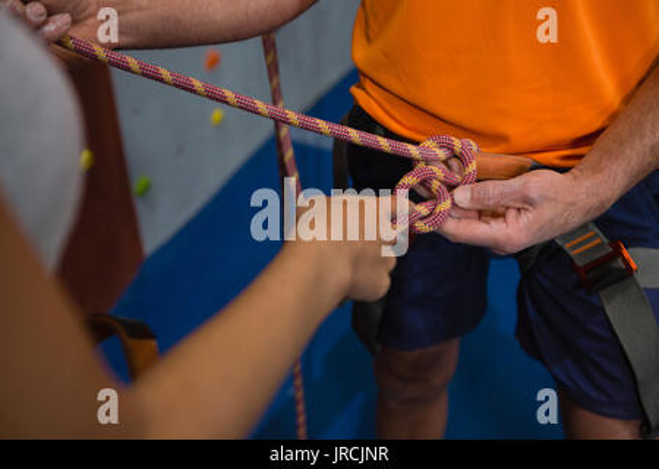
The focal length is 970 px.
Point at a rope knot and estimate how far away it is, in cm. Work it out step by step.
Position in the image: (438, 179)
Opposite edges: (413, 232), (457, 138)
Span in pixels = sqrt((457 - 413)^2 + (232 - 138)^2) = 104 px
Physical span ≈ 10.5 cm
Depth = focal length * physical span / span in pixels = 970 * 10.5 / 104 = 97.9 cm
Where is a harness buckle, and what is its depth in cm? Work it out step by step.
Position in the image: (607, 268)
Opposite edges: (582, 282), (630, 257)
Span in pixels = sqrt((630 - 582)^2 + (282 - 257)^2) = 54 px
Physical span ≈ 5.7 cm
Depth = focal length * physical span / span in pixels = 970 * 5.7 / 54 = 102.4 cm
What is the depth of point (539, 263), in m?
1.074
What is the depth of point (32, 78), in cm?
61.8
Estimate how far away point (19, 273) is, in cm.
59.6
